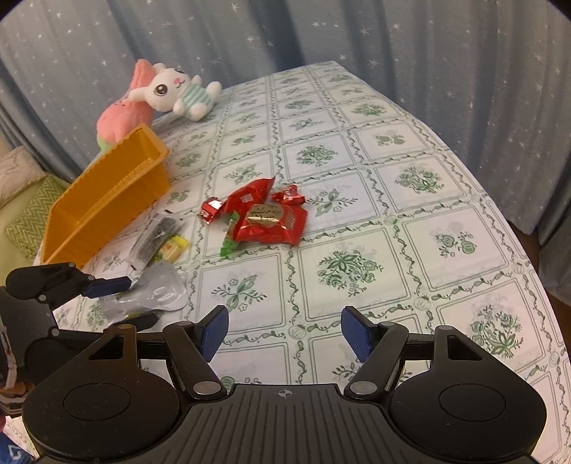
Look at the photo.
the orange tray seen at (86, 210) is the destination; in depth from the camera, the red-and-gold packet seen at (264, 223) goes farther
In order to be centred horizontally, the orange tray seen at (86, 210) would have to be shifted to the right.
With respect to the orange tray seen at (86, 210), the red-and-gold packet is positioned to the right in the frame.
